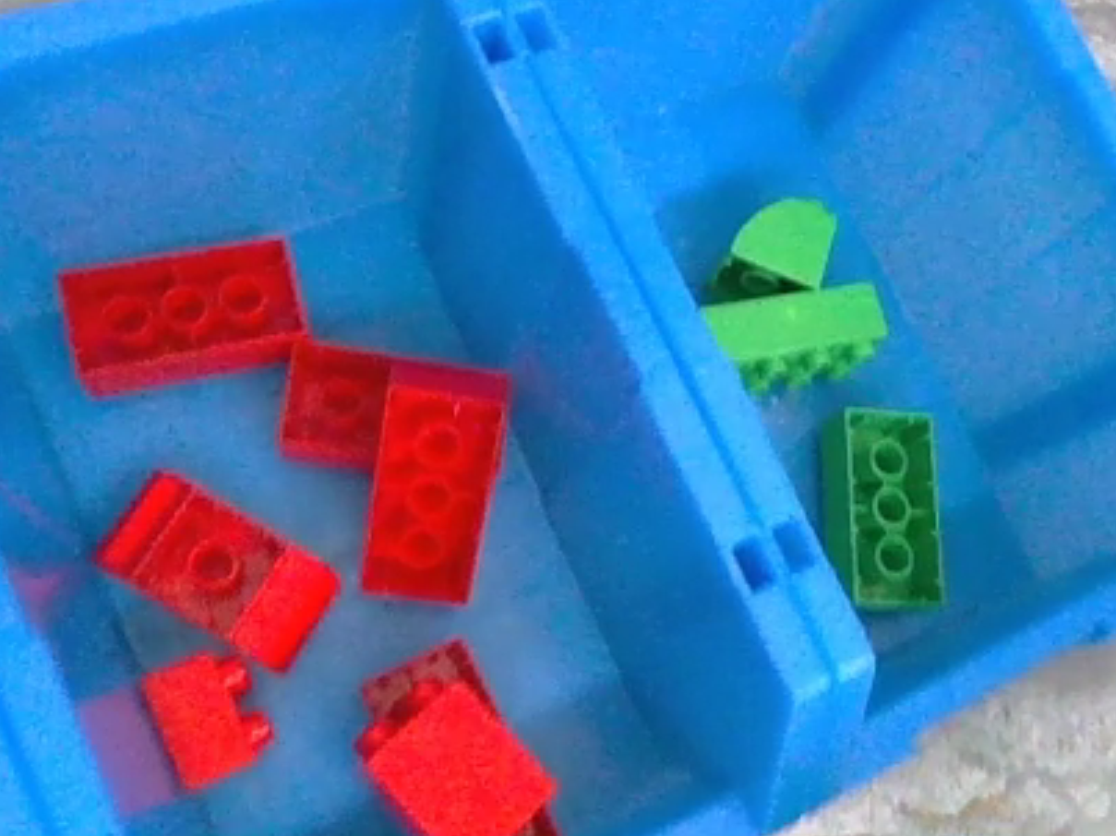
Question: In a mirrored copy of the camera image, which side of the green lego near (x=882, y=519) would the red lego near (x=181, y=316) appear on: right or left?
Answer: right

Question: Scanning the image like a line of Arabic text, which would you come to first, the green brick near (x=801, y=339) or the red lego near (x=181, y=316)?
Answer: the green brick

